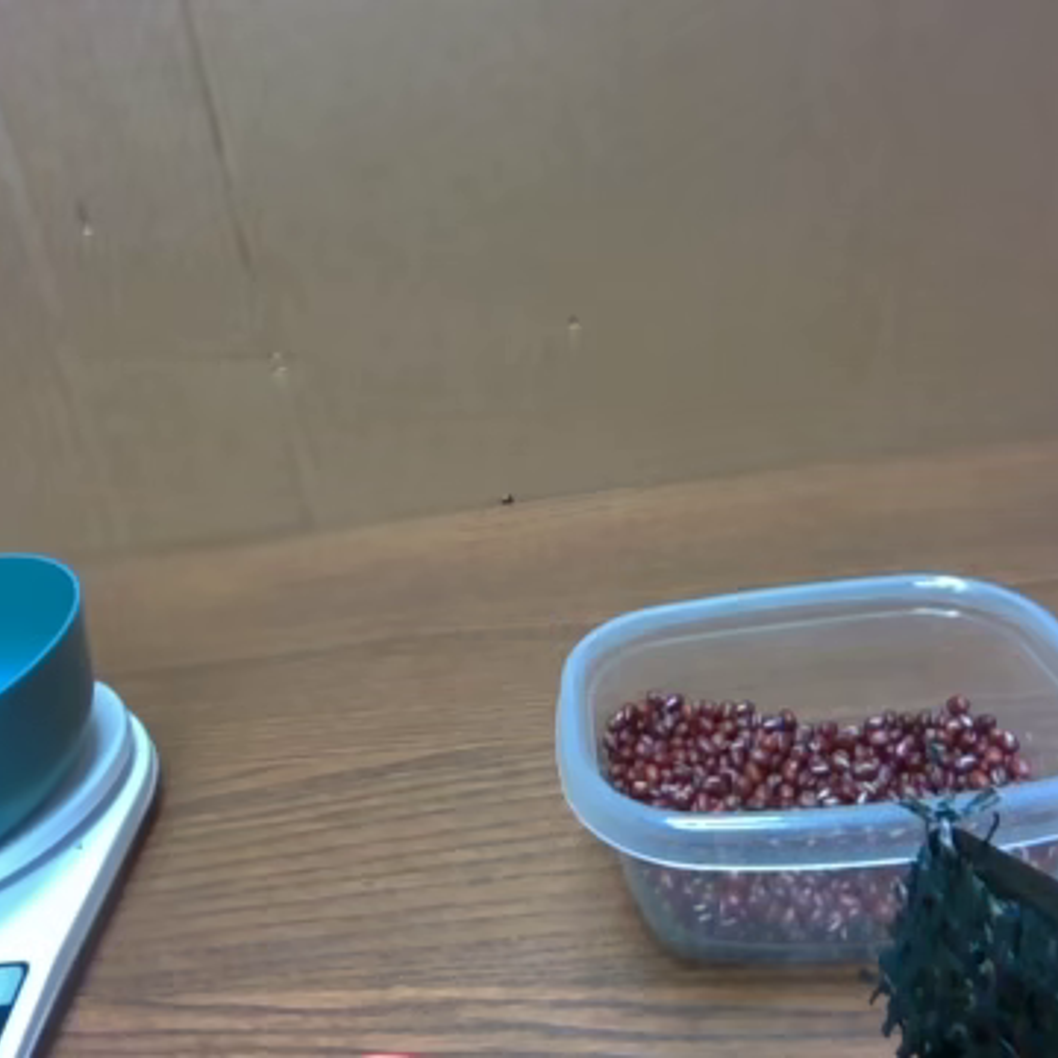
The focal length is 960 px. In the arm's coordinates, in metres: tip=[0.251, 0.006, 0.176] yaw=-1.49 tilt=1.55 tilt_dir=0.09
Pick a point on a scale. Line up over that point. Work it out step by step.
Scale: pixel (54, 865)
Going straight down, the gripper lands: below the picture
Error right in the picture ~ -0.182 m
Error up in the picture ~ 0.195 m
Picture right, in the arm's axes = (cos(yaw), sin(yaw)) = (cos(-1.49), sin(-1.49)) = (0.081, -0.997)
Picture up, in the arm's axes = (-sin(yaw), cos(yaw)) = (0.997, 0.081)
Move = error right * picture right + error up * picture up = -0.182 * (0.081, -0.997) + 0.195 * (0.997, 0.081) = (0.180, 0.197) m
Target = tip + move = (0.251, 0.006) + (0.180, 0.197) = (0.431, 0.203) m
Length of the move = sqrt(0.180**2 + 0.197**2) = 0.267 m
Lined up already (within 0.02 m)? 0.267 >= 0.02, so no
